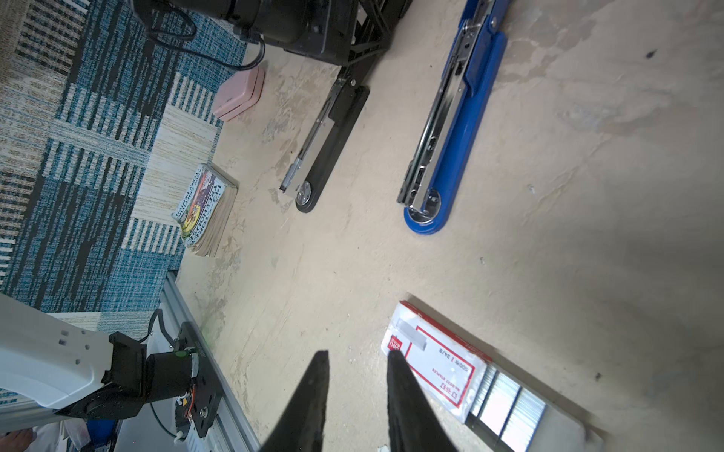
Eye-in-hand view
- axial distance tip to the white box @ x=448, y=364 (millimetres): 46
- the white box offset left or right of the jaws (millimetres; positive means left): -60
